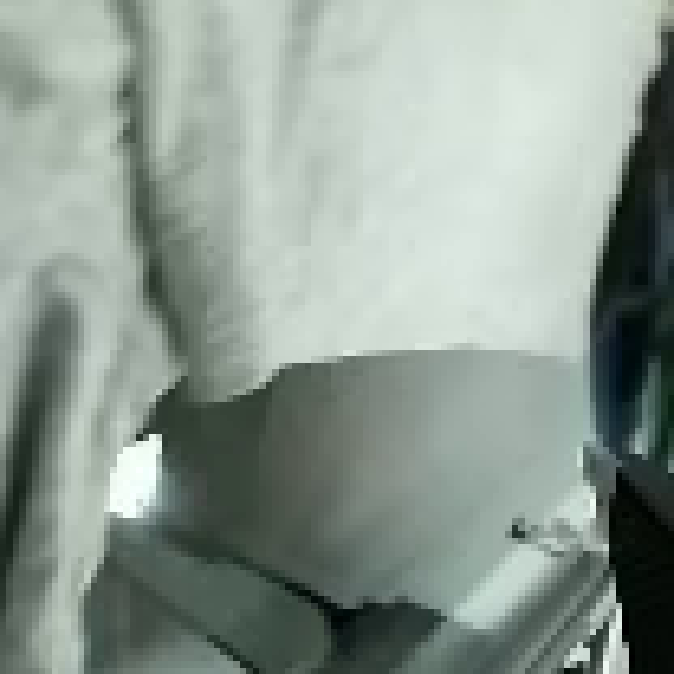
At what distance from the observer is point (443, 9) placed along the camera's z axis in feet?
1.62

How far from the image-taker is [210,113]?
360 millimetres

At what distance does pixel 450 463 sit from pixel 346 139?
0.996ft

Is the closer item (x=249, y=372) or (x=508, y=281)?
(x=249, y=372)

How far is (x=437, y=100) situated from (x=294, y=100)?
0.11 m

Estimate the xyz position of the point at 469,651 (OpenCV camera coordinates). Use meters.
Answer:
(0.067, 0.159, 0.801)

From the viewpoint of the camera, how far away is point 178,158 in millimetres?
356

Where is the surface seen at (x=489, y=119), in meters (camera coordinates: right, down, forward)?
(0.055, -0.079, 0.565)

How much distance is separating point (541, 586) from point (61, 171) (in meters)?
0.64

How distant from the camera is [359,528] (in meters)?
0.65

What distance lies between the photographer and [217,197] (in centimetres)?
37.1

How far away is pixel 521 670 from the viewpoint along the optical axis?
88.0cm

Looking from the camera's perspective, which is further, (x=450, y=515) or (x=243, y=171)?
(x=450, y=515)

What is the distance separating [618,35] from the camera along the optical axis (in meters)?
0.68

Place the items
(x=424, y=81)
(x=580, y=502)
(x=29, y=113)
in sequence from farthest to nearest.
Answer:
(x=580, y=502) > (x=424, y=81) > (x=29, y=113)

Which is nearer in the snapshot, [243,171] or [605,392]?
[243,171]

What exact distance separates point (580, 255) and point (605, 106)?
72 mm

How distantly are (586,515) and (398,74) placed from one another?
20.92 inches

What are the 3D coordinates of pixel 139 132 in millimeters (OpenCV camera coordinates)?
(-44, -45, 342)

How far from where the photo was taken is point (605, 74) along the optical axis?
678 millimetres

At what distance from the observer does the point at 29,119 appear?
306 millimetres

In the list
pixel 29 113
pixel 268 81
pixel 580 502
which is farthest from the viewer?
pixel 580 502

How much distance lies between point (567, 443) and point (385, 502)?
0.28m
